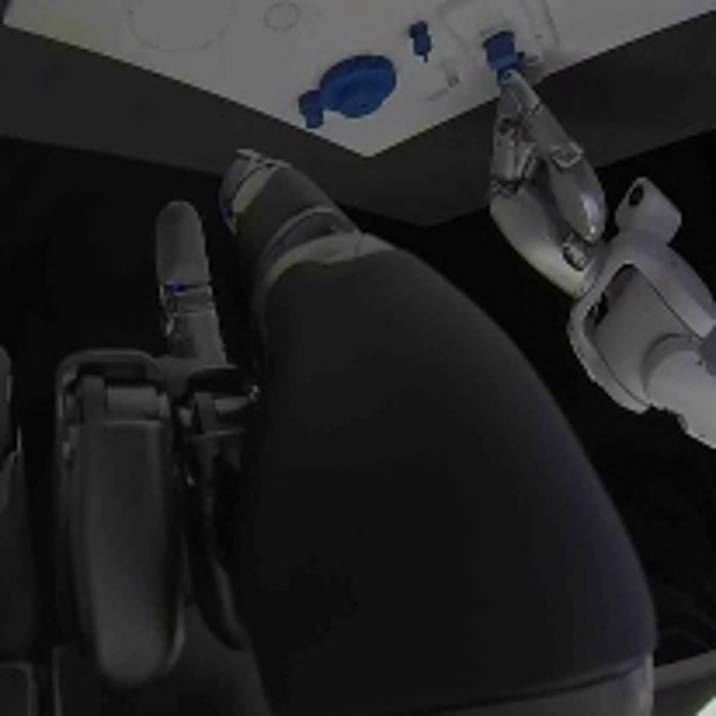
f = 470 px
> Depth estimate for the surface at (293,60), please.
Around 0.301 metres
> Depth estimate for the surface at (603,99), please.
Around 0.466 metres
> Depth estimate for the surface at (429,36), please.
Around 0.295 metres
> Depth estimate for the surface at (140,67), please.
Around 0.265 metres
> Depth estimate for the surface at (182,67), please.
Around 0.273 metres
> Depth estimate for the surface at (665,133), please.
Around 0.594 metres
